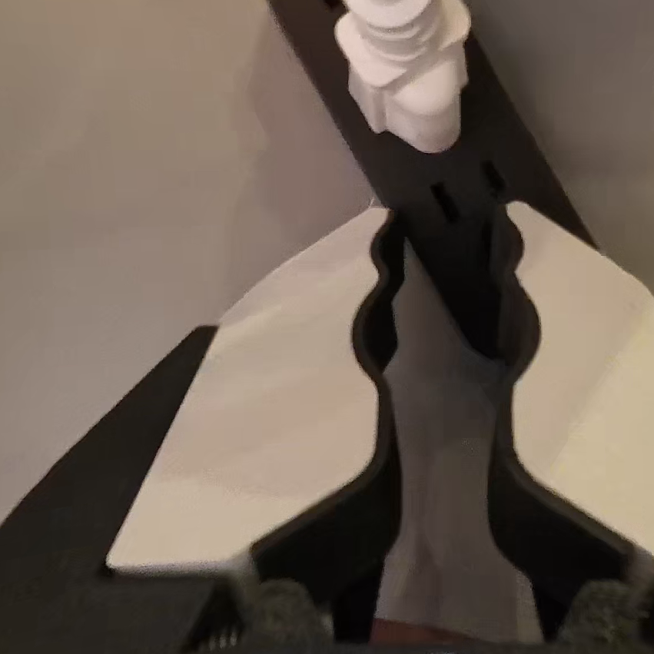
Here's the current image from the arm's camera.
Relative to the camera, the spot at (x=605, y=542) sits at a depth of 2.4 in.
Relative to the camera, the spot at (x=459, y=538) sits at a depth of 6.5 in.
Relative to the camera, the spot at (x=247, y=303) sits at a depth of 4.0 in.
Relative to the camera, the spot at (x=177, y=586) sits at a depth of 2.7 in.
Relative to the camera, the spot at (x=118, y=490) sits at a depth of 3.0 in.
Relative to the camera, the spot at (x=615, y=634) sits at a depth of 2.2 in.
